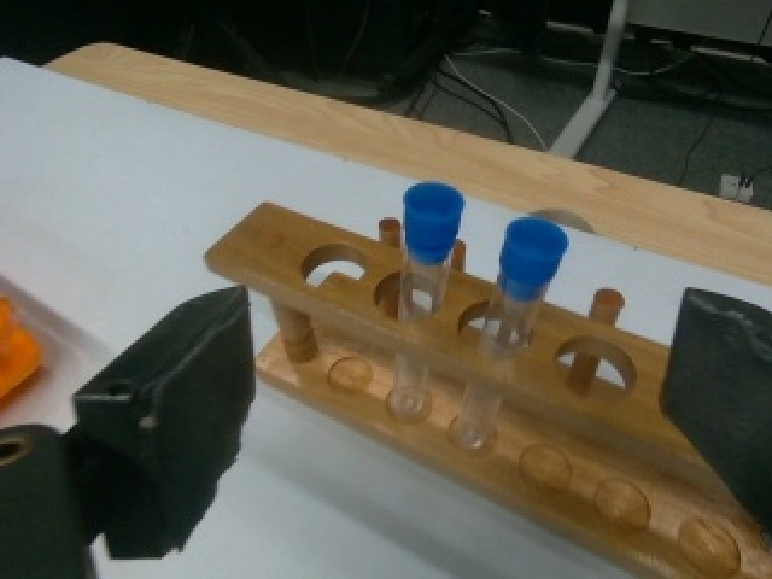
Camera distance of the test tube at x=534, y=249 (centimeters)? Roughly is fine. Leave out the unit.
13
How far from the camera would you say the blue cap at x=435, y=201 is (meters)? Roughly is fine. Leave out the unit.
0.14
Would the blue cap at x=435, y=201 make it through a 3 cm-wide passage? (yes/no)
yes
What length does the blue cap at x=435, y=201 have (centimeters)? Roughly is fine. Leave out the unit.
2
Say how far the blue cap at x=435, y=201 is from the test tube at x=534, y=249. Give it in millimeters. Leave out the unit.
29
